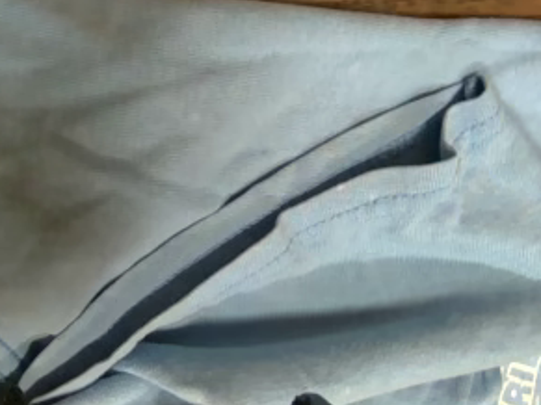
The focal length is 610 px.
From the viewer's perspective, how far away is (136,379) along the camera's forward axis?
18.7 centimetres

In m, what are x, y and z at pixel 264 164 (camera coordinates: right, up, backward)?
(-0.002, 0.011, -0.182)

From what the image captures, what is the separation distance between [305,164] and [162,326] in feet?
0.220

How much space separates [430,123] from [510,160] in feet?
0.095

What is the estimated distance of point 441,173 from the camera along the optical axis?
0.194 m

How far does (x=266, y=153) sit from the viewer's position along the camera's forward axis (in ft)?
0.593

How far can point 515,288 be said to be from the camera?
0.738 feet

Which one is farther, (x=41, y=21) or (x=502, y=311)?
(x=502, y=311)

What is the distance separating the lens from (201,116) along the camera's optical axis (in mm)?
171

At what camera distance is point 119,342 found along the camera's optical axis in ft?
0.602

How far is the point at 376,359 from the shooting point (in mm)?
209

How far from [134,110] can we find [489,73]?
105 millimetres

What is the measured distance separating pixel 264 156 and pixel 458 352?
9.8 cm

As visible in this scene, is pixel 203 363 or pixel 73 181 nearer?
pixel 73 181

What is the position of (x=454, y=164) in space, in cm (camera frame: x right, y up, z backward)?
(5.4, 1.1, -19.4)

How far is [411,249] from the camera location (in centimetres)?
20.8

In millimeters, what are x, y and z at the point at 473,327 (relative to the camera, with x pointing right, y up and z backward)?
(67, -43, -219)

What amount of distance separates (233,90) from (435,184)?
70mm

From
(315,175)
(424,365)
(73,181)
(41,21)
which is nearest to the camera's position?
(41,21)

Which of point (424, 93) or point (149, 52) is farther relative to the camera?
point (424, 93)

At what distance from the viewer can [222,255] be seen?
0.187 metres

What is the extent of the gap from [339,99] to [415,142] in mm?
28

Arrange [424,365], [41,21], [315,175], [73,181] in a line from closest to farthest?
[41,21]
[73,181]
[315,175]
[424,365]
